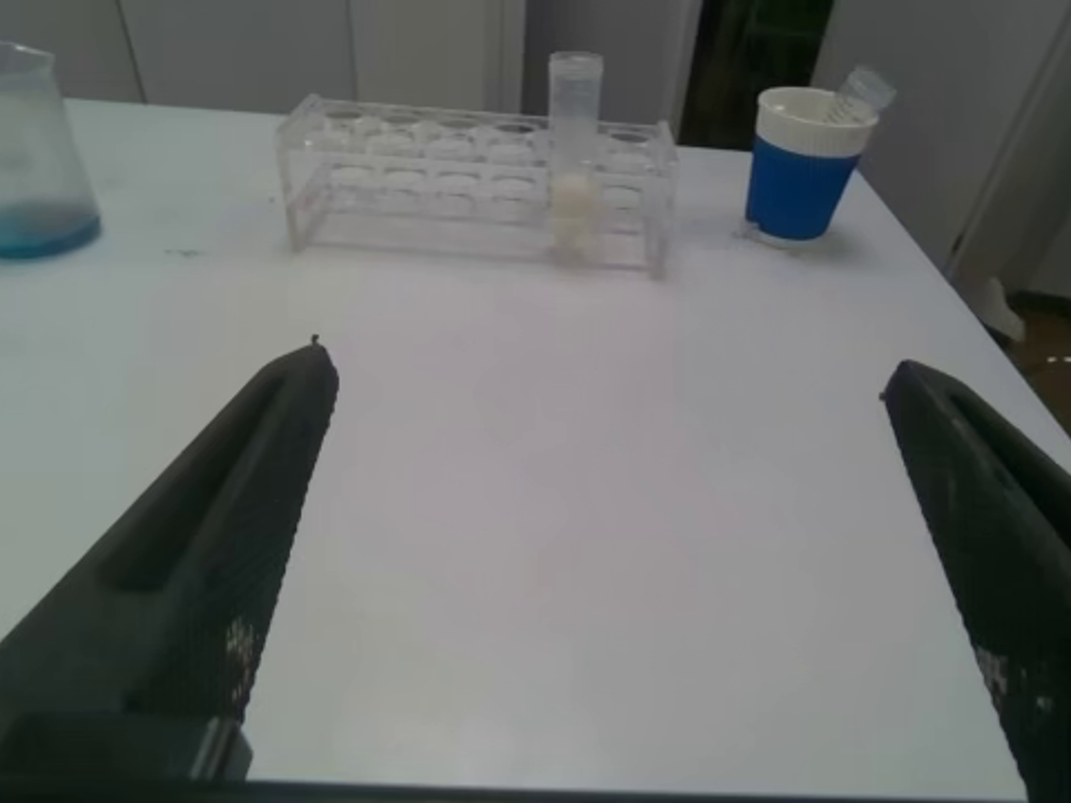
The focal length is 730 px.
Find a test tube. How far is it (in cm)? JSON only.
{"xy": [579, 68], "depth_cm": 40.5}
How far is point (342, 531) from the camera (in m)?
0.286
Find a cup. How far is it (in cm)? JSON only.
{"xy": [806, 146], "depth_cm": 45.5}
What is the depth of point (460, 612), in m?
0.261
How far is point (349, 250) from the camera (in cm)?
46.3
